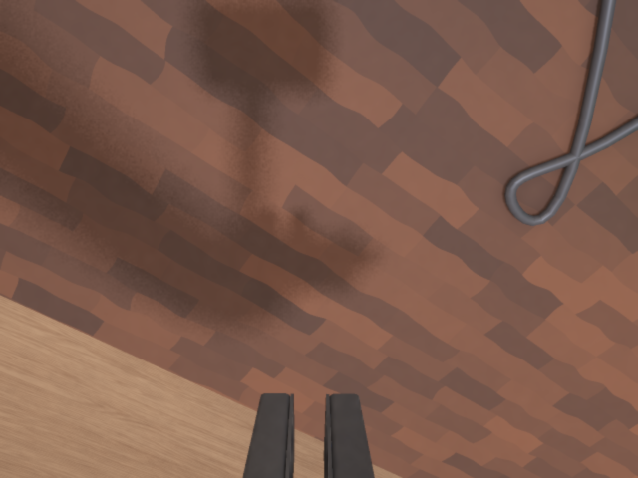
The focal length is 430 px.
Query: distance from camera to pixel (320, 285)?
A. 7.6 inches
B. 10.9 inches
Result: B
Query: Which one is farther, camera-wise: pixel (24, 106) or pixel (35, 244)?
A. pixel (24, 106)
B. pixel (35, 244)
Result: B
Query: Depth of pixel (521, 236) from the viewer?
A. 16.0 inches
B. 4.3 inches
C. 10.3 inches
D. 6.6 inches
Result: C
